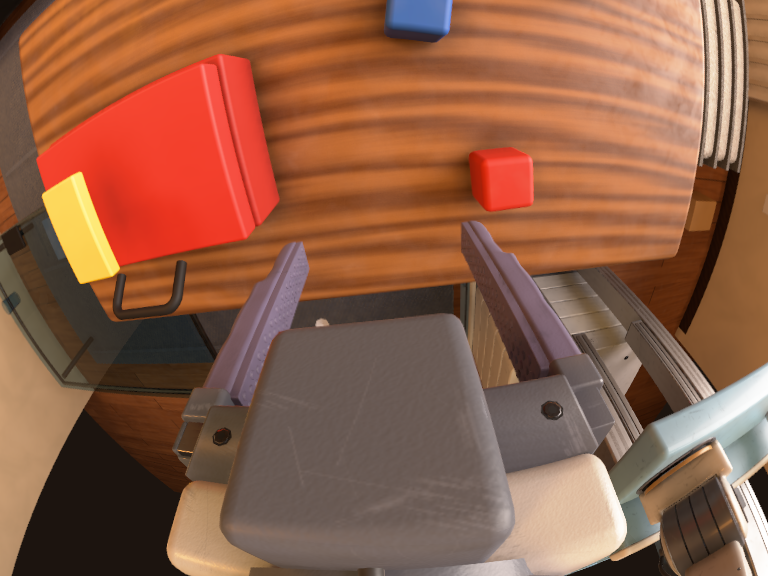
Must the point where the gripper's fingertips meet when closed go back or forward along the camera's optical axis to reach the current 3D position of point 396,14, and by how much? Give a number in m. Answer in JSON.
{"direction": "forward", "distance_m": 0.053}

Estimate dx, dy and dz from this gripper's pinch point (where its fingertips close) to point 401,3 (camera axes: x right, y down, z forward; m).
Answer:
(0.016, -0.231, 0.047)

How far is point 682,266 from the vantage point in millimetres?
1357

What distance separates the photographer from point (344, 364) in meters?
0.044

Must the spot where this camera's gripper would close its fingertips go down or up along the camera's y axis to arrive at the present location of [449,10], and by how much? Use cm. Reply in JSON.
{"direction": "up", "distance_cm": 23.0}

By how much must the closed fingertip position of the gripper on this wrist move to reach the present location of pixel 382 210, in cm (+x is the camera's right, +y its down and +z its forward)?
(-0.1, -7.2, 22.4)

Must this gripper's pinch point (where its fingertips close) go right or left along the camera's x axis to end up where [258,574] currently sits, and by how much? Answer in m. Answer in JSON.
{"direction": "left", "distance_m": 0.018}

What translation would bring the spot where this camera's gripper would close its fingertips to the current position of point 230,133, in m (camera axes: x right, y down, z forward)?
(-0.141, -0.120, 0.089)

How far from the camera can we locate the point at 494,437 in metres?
0.033

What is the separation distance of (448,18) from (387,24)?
56mm

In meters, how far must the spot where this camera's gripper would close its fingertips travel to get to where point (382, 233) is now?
0.245

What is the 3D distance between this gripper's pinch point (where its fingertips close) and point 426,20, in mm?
228

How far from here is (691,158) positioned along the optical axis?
330 mm

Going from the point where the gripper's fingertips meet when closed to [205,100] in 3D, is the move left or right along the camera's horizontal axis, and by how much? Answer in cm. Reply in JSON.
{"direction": "left", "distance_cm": 14.8}

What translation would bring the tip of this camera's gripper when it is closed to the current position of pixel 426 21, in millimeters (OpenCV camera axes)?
(39, -217, 57)

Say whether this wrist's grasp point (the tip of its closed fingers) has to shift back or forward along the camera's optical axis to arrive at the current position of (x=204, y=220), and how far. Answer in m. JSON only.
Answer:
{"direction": "forward", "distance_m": 0.107}

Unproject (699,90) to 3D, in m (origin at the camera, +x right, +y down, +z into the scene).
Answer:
(0.483, -0.303, 0.267)

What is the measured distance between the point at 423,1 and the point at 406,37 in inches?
2.04

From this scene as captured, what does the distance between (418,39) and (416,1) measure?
0.178ft

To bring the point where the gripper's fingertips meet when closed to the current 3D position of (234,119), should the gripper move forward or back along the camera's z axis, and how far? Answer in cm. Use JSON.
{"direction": "forward", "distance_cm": 8.7}
